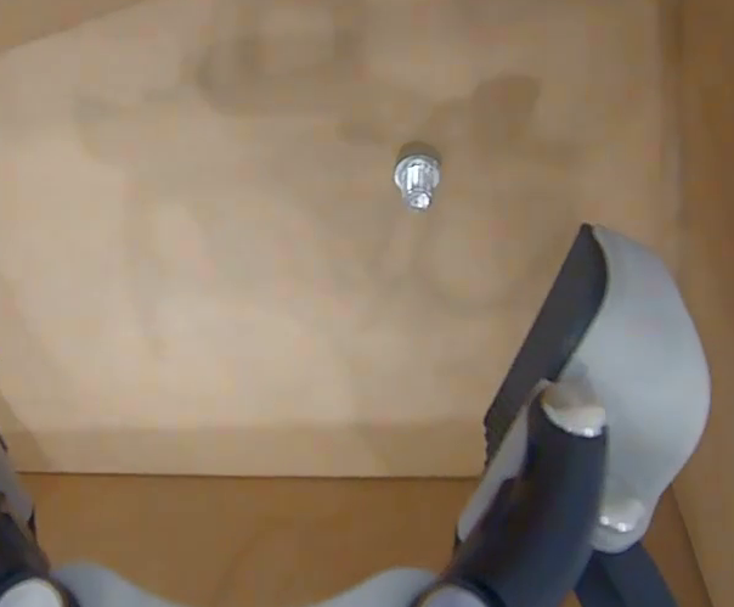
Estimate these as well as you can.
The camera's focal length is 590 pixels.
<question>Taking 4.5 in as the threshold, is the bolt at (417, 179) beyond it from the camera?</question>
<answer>Yes</answer>
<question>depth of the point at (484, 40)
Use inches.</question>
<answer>Its depth is about 6 in.</answer>
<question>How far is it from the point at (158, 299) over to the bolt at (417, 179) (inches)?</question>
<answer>Roughly 4 in.</answer>
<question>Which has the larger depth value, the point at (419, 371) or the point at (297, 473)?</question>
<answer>I'd go with the point at (297, 473).</answer>
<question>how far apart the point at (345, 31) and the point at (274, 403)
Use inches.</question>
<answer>Estimated: 6 in.</answer>
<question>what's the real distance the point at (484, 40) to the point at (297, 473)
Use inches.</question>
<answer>roughly 7 in</answer>
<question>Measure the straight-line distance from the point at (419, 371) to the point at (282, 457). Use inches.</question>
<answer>Somewhere around 3 in.</answer>
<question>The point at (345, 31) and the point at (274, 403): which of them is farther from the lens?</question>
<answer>the point at (274, 403)</answer>
